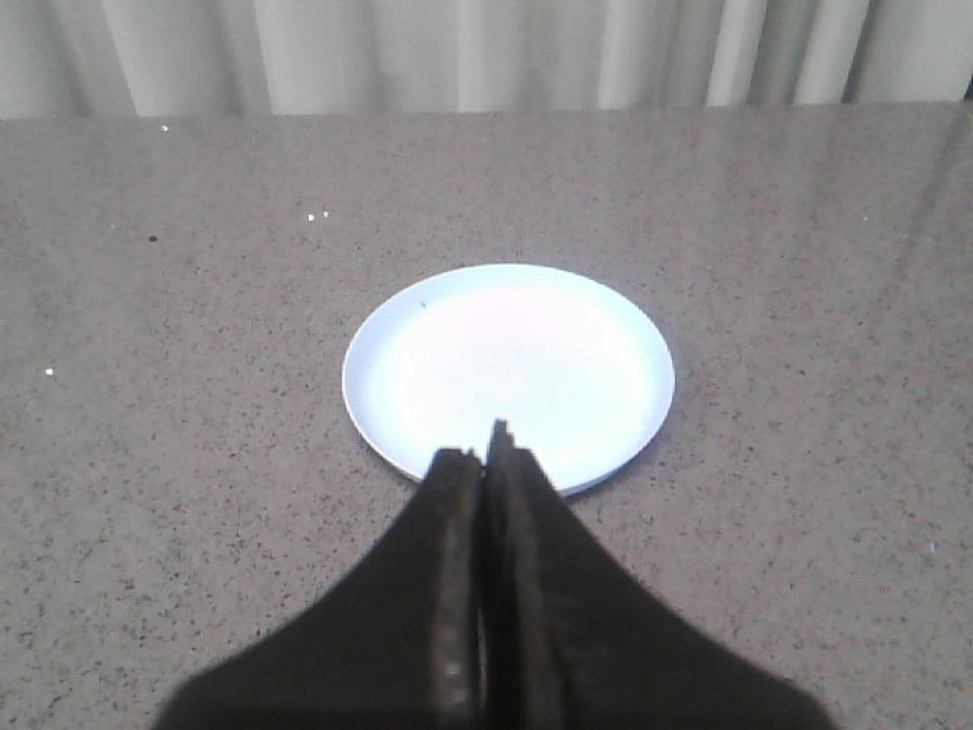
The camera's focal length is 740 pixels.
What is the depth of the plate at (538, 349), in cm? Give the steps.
Physical size ≈ 18.1 cm
Opposite edges: (345, 358), (672, 392)
Size in pixels = sqrt((672 - 345)^2 + (392 - 358)^2) = 329 px
Depth = focal length * physical size / size in pixels = 740 * 18.1 / 329 = 40.7 cm
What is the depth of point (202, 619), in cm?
32.7
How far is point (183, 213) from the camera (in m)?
0.573
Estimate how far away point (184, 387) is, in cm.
43.3
